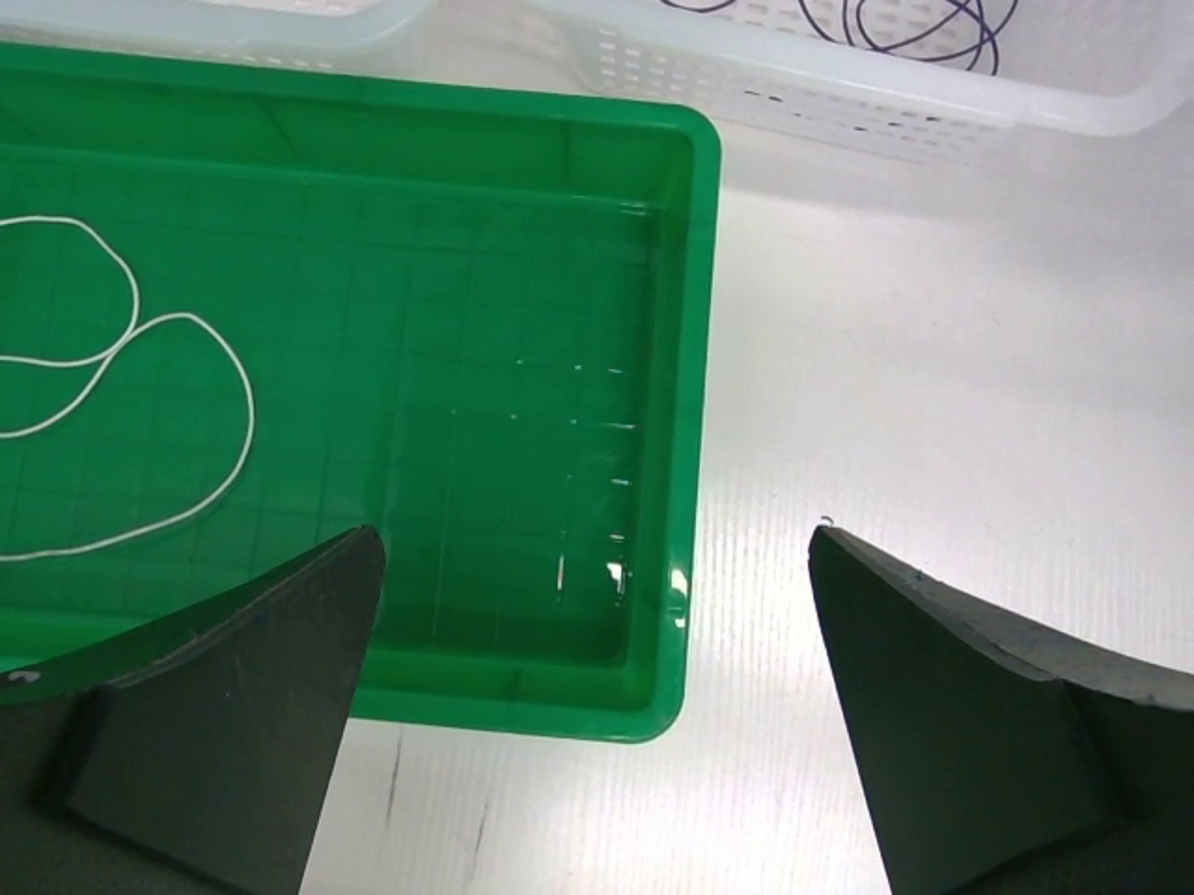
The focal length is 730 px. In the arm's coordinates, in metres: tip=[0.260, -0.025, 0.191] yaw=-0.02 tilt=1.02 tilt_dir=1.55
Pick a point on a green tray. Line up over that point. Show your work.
Green tray: pixel (454, 280)
Spot straight below the gripper: (594, 552)
Offset right in the picture ~ -0.067 m
Offset up in the picture ~ 0.127 m
Picture right, in the arm's axes = (cos(yaw), sin(yaw)) = (cos(-0.02), sin(-0.02)) = (1.000, -0.020)
Picture up, in the arm's axes = (-sin(yaw), cos(yaw)) = (0.020, 1.000)
Move = offset right * picture right + offset up * picture up = -0.067 * (1.000, -0.020) + 0.127 * (0.020, 1.000) = (-0.064, 0.128) m
New position = tip + move = (0.260, -0.025) + (-0.064, 0.128) = (0.196, 0.103) m
Distance to move = sqrt((-0.064)**2 + 0.128**2) = 0.143 m
Lined up before the move (within 0.02 m)? 0.143 >= 0.02, so no
